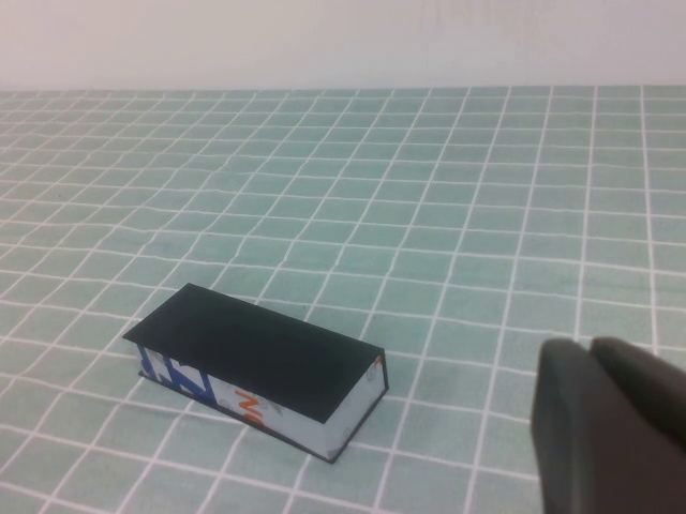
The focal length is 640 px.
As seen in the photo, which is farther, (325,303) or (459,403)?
(325,303)

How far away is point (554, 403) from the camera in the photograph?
0.105 m

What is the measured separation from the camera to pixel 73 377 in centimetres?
46.0

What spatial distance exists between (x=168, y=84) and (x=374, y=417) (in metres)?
0.697

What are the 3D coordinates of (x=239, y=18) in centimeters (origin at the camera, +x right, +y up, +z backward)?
(-12.2, 31.7, -83.8)

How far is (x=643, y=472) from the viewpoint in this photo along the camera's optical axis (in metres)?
0.073

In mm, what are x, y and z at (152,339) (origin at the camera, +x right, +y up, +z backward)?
(-120, -50, -427)

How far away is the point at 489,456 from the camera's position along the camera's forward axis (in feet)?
1.193

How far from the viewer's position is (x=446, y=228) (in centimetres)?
55.3

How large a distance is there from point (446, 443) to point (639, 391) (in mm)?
291

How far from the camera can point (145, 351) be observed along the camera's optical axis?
428 millimetres

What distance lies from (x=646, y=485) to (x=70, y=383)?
447mm

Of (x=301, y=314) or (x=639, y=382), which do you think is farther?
(x=301, y=314)

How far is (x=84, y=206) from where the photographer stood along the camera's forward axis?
0.671 meters

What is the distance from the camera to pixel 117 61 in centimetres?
94.2

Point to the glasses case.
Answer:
(257, 366)

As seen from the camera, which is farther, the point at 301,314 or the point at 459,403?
the point at 301,314

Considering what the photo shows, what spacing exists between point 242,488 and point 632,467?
0.322 metres
